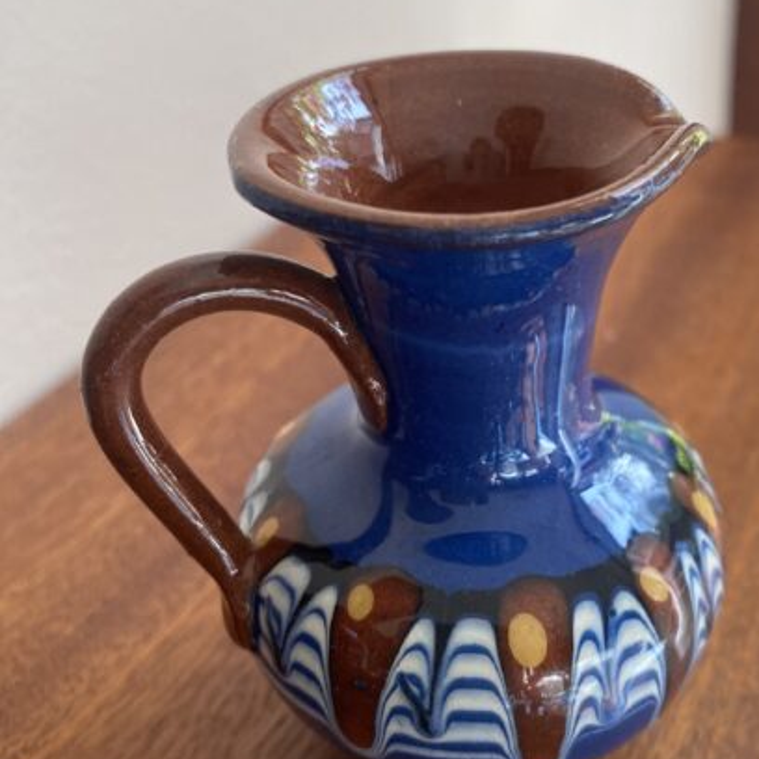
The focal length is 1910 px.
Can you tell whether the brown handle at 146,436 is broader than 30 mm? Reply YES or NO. YES
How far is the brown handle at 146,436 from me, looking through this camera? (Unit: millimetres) Looks like 269 mm.
